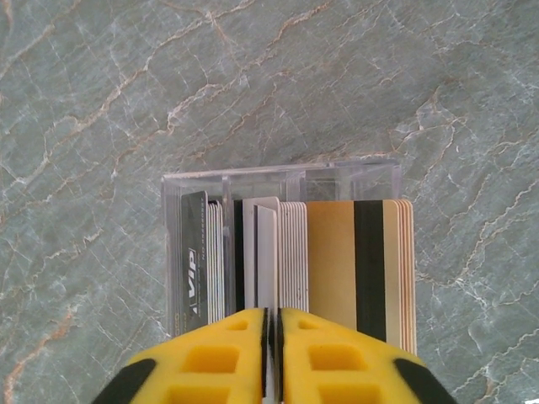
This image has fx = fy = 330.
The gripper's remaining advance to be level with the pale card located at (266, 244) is 1 inch.
